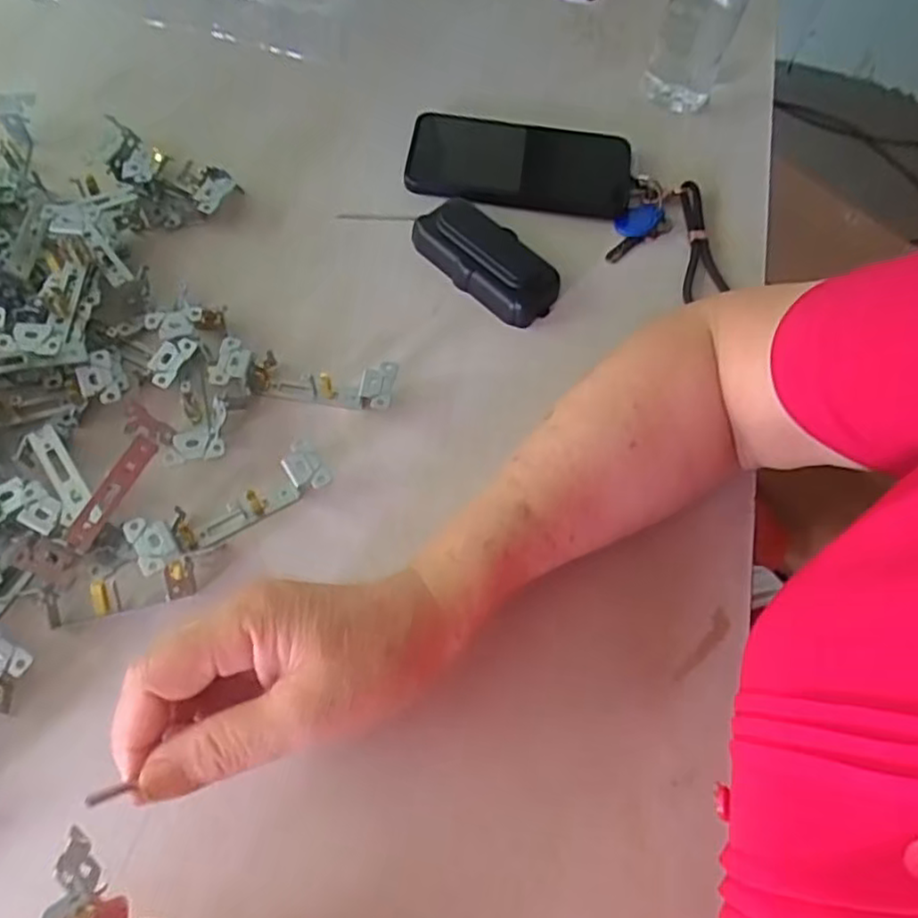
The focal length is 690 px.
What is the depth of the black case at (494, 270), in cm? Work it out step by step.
Edges: (419, 216), (549, 311)
Real span ≈ 11.0 cm
Span in pixels = √((549 − 419)² + (311 − 216)²) = 161 px
Distance from the camera = focal length × real span / span in pixels = 690 × 11.0 / 161 = 47.1 cm
